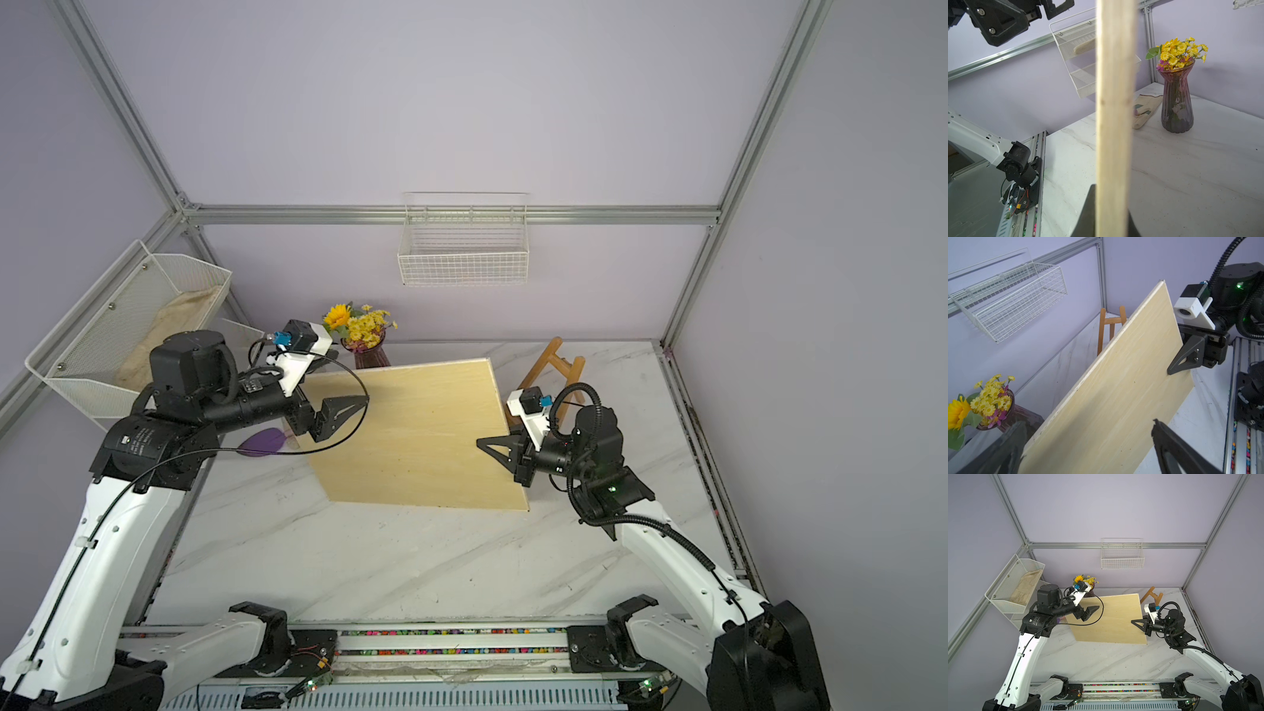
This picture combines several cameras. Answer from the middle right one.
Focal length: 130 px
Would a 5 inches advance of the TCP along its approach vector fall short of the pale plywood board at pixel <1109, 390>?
No.
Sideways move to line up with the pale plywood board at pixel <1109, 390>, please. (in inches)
The lateral move that lines the hand up with the pale plywood board at pixel <1109, 390> is 1.0 inches to the right.
